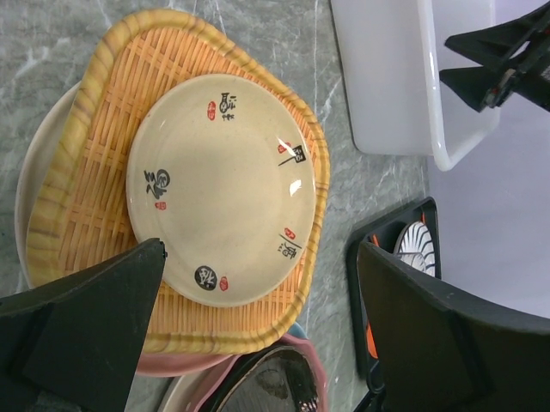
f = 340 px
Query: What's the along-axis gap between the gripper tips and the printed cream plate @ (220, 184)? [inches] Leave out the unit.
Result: 2.9
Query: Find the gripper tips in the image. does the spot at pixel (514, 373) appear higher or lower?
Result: Lower.
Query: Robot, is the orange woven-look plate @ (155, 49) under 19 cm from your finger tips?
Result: Yes.
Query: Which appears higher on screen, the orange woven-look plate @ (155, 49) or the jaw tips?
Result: The orange woven-look plate @ (155, 49).
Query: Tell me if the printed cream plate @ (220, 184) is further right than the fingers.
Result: No.
